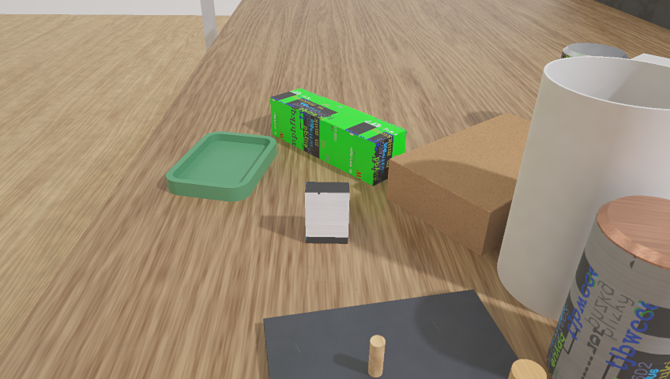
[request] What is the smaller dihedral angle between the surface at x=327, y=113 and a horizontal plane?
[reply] about 0°
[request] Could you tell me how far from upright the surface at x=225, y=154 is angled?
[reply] about 90°
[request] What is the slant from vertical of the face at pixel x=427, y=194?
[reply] about 0°
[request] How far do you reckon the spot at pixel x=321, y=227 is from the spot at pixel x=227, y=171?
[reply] about 15.6 centimetres
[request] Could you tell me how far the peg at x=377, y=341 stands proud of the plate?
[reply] about 2.8 centimetres
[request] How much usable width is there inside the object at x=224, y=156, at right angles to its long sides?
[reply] about 7.6 centimetres
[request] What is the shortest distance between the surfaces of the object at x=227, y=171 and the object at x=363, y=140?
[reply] about 2.4 centimetres
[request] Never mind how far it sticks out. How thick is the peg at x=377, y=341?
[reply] about 0.9 centimetres
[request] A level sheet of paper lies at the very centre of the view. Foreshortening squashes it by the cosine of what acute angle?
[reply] about 59°
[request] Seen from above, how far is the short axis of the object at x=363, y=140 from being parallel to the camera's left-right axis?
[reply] about 44°
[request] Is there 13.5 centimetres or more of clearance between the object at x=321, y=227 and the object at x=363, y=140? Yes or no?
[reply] no
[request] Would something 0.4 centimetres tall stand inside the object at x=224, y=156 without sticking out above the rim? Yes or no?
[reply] yes
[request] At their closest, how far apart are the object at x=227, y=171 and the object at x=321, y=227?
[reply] about 8.6 centimetres
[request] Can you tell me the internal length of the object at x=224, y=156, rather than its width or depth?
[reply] about 11.0 centimetres
